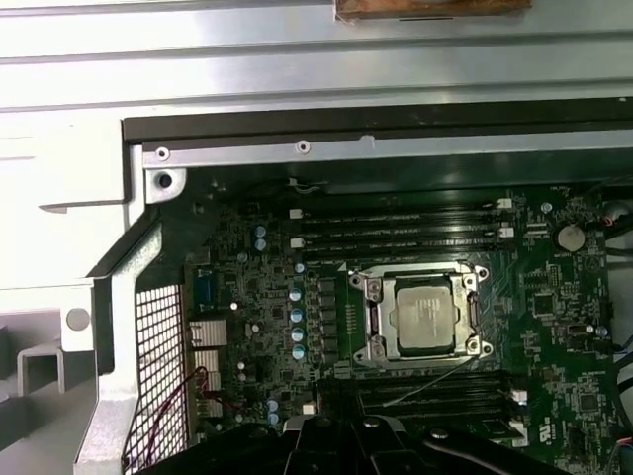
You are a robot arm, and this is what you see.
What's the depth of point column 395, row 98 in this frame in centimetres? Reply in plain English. The camera is separated from point column 395, row 98 by 30.9 cm.
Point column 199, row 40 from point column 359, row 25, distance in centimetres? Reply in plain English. The estimated distance from point column 359, row 25 to point column 199, row 40 is 12.8 cm.
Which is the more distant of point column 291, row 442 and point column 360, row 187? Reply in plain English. Of point column 291, row 442 and point column 360, row 187, the one sitting further away is point column 360, row 187.
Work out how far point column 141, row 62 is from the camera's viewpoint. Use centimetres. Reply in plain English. Judging by eye, point column 141, row 62 is 30.8 cm from the camera.
